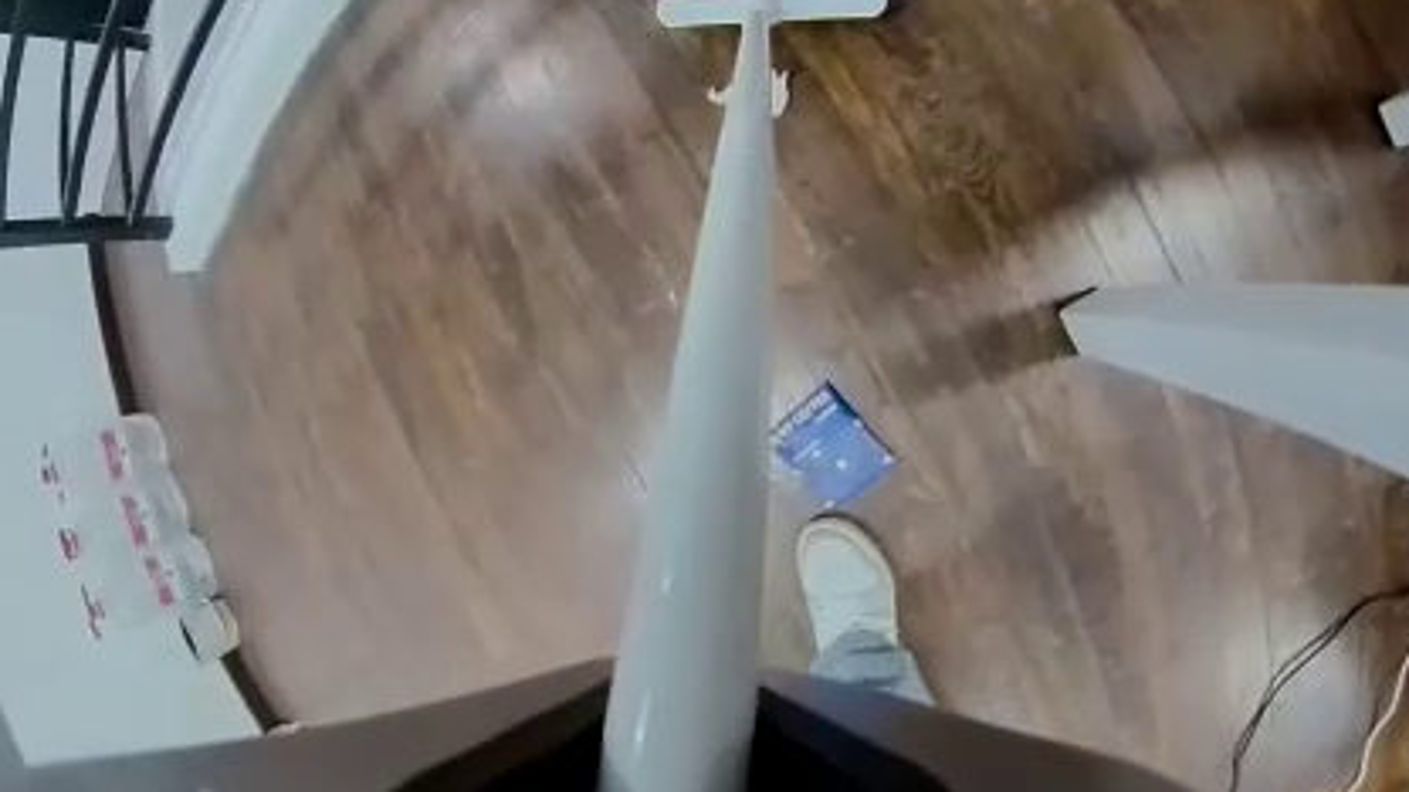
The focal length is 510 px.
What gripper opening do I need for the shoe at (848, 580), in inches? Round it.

4 inches.

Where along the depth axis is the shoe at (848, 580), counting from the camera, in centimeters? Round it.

58 centimeters.

